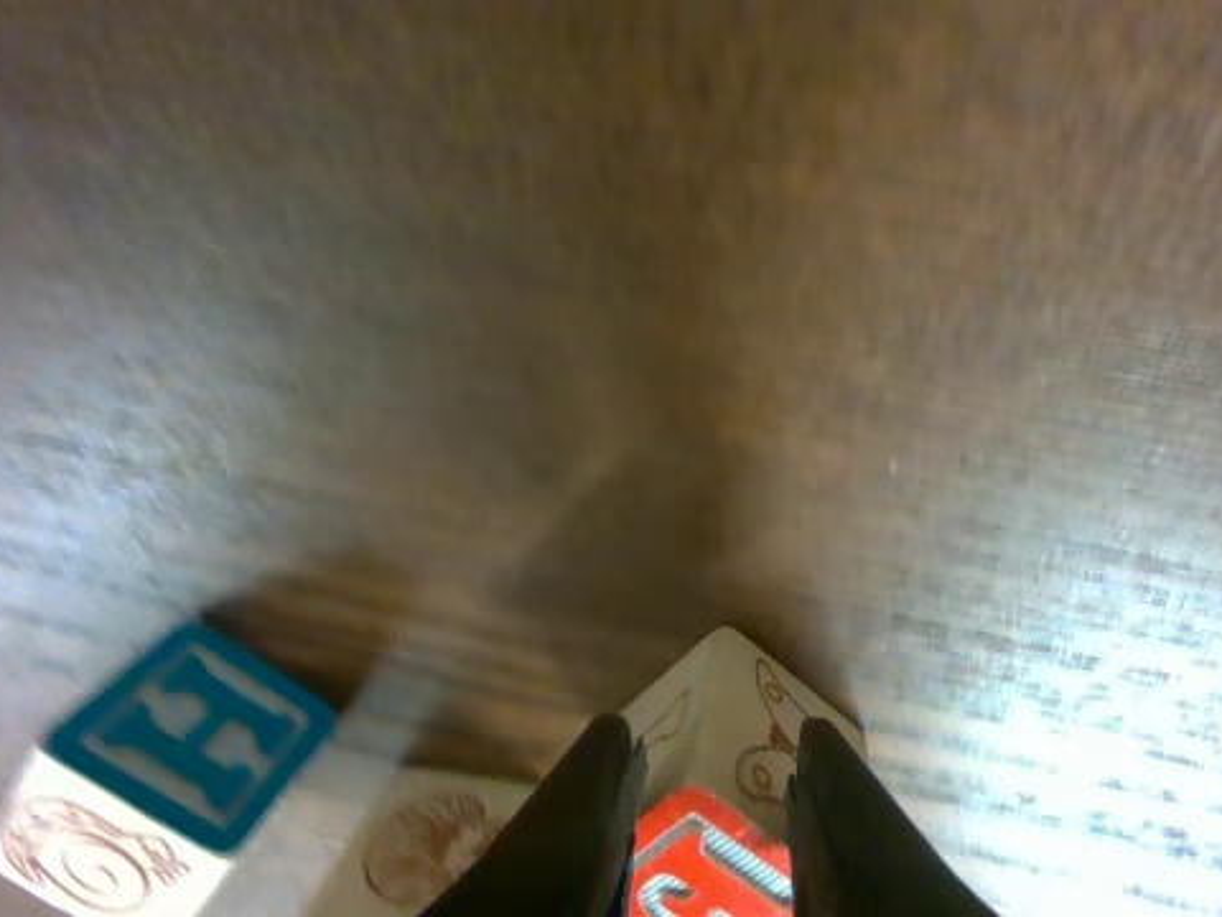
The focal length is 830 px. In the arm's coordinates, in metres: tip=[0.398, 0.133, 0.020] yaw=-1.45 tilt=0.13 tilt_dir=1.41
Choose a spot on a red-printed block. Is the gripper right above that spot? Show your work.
Red-printed block: at (711, 867)
Going straight down, the gripper lands at: (710, 736)
Error right in the picture ≈ 0.002 m
Error up in the picture ≈ -0.012 m
Picture right, in the arm's axes = (cos(yaw), sin(yaw)) = (cos(-1.45), sin(-1.45)) = (0.121, -0.993)
Picture up, in the arm's axes = (-sin(yaw), cos(yaw)) = (0.993, 0.121)
Move = error right * picture right + error up * picture up = 0.002 * (0.121, -0.993) + (-0.012) * (0.993, 0.121) = (-0.012, -0.003) m
Target = tip + move = (0.398, 0.133) + (-0.012, -0.003) = (0.386, 0.130) m
Length of the move = sqrt((-0.012)^2 + (-0.003)^2) = 0.012 m
Lined up (within 0.02 m)? 0.012 < 0.02, so yes
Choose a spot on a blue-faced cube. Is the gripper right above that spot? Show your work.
Blue-faced cube: at (159, 775)
Going straight down, the gripper lands at: (710, 736)
Error right in the picture ≈ -0.078 m
Error up in the picture ≈ -0.017 m
Picture right, in the arm's axes = (cos(yaw), sin(yaw)) = (cos(-1.45), sin(-1.45)) = (0.121, -0.993)
Picture up, in the arm's axes = (-sin(yaw), cos(yaw)) = (0.993, 0.121)
Move = error right * picture right + error up * picture up = -0.078 * (0.121, -0.993) + (-0.017) * (0.993, 0.121) = (-0.026, 0.075) m
Target = tip + move = (0.398, 0.133) + (-0.026, 0.075) = (0.372, 0.208) m
Length of the move = sqrt((-0.026)^2 + 0.075^2) = 0.079 m
Lined up (within 0.02 m)? 0.079 >= 0.02, so no
